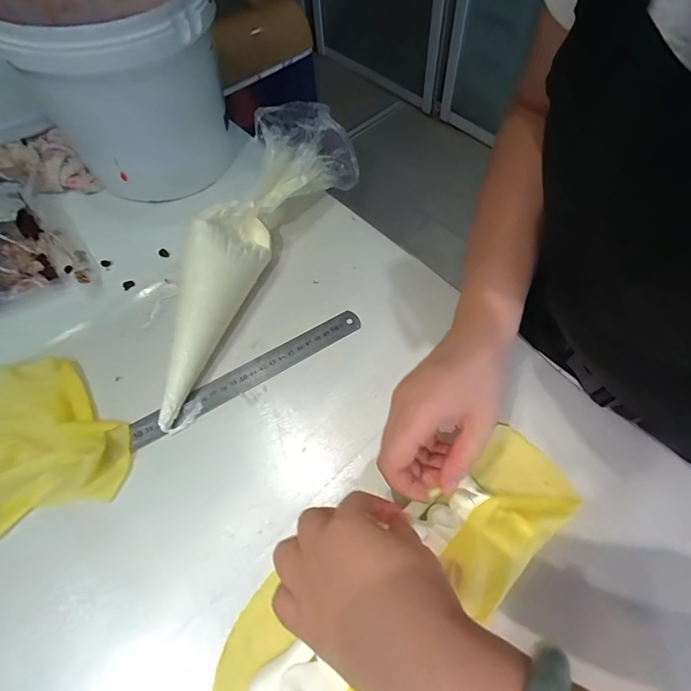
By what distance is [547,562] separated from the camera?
12.17 inches

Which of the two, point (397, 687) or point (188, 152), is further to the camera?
point (188, 152)

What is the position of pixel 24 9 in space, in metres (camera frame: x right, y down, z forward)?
(-0.318, -0.337, 0.457)

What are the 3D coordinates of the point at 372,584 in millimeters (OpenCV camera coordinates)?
(14, 114, 200)

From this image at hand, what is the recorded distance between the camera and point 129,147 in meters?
0.47

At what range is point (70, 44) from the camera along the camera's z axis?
0.36 metres

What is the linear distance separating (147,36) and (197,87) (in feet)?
0.27

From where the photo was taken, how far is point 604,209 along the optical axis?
0.22 meters

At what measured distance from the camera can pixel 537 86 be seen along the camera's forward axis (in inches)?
12.07

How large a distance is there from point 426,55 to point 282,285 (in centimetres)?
214.3

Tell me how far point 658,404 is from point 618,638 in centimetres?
17.4

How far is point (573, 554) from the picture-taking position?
0.31m

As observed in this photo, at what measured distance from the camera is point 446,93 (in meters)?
2.06

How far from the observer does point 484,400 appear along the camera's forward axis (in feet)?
0.91

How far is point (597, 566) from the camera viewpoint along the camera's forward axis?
0.31 metres

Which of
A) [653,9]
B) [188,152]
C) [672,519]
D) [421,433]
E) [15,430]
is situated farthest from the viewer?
[188,152]

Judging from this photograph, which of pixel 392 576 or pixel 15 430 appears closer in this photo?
pixel 392 576

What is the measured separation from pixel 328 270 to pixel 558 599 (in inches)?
14.53

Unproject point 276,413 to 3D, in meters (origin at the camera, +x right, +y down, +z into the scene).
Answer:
(-0.060, 0.061, 0.390)

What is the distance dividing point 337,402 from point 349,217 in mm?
240

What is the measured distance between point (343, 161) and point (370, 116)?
73.80 inches

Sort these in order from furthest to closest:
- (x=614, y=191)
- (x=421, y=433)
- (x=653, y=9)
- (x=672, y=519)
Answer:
(x=672, y=519)
(x=421, y=433)
(x=614, y=191)
(x=653, y=9)

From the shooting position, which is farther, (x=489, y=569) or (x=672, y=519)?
(x=672, y=519)
